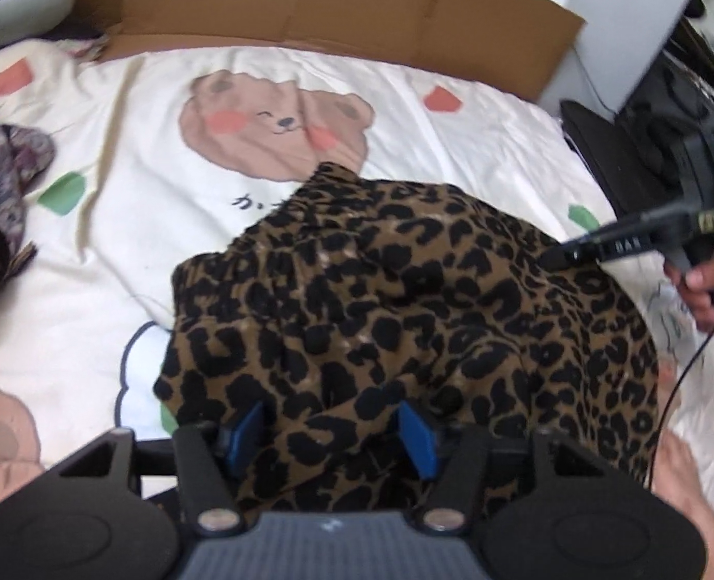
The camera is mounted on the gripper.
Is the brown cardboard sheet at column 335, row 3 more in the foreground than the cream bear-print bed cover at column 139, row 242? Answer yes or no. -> no
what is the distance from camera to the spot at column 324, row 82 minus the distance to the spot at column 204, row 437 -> about 0.326 m
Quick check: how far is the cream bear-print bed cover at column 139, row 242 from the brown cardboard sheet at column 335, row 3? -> about 0.477 m
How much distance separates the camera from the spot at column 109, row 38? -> about 0.438 m
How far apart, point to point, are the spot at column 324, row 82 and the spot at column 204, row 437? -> about 0.435 m
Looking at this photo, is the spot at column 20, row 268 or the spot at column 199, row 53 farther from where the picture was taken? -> the spot at column 199, row 53
